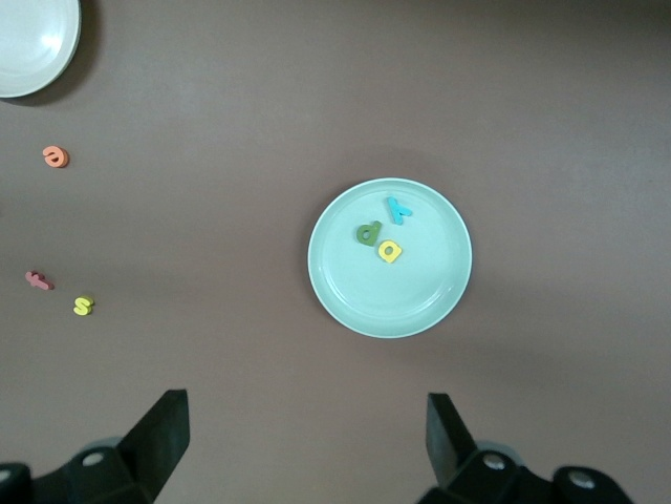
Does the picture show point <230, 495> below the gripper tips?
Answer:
yes
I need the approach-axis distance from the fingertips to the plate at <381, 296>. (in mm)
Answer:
360 mm
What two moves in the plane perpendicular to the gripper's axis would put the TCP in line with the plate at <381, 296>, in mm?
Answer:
right by 70 mm, down by 38 mm
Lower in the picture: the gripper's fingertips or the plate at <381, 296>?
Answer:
the gripper's fingertips
